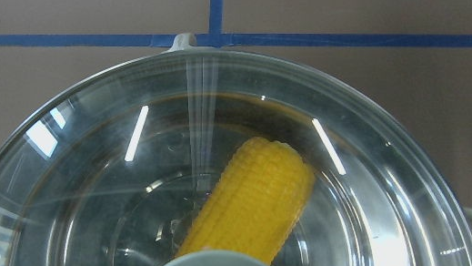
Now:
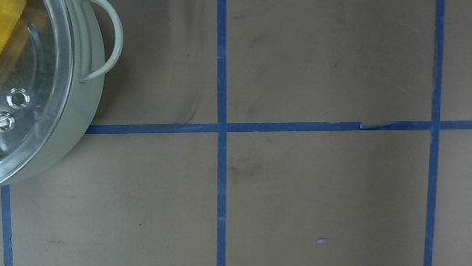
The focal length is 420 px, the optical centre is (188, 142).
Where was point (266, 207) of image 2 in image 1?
out of view
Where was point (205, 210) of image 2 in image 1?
out of view
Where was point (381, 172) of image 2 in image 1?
out of view
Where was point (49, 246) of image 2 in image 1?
out of view
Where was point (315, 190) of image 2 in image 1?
out of view
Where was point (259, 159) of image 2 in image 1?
out of view
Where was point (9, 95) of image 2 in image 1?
out of view
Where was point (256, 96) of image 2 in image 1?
out of view
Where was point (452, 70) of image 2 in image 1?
out of view
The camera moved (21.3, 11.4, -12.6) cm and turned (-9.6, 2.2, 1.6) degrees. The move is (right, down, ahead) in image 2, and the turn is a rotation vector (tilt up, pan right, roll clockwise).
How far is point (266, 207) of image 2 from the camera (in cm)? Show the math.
Same point in image 1: out of view, so can't triangulate
Estimated depth ≈ 47.3 cm
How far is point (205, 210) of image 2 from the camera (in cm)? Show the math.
Same point in image 1: out of view, so can't triangulate
Estimated depth ≈ 47.3 cm
